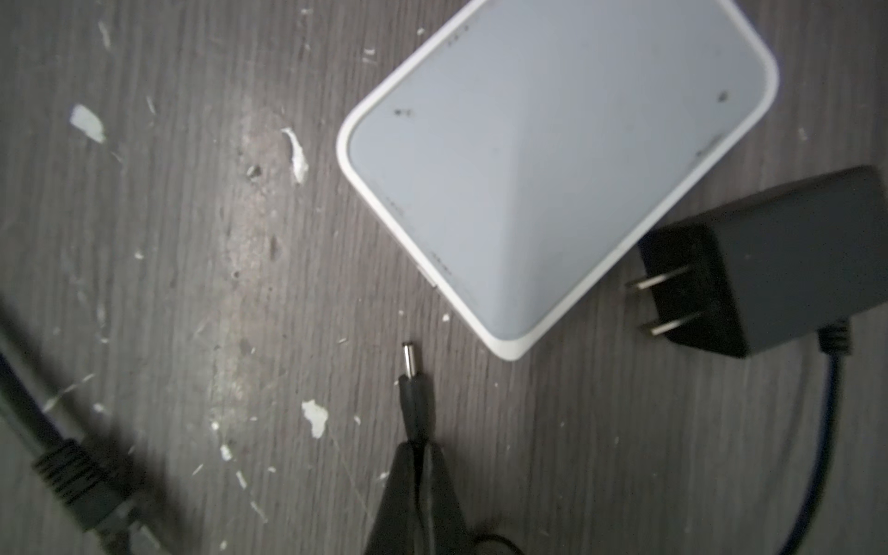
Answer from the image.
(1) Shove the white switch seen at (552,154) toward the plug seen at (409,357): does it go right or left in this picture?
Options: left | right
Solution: left
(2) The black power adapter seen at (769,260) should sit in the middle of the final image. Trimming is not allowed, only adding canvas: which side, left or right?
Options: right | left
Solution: right
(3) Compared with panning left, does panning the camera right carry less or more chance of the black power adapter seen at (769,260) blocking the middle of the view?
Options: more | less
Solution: more
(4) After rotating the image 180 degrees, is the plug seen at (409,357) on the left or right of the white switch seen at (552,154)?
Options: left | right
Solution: right
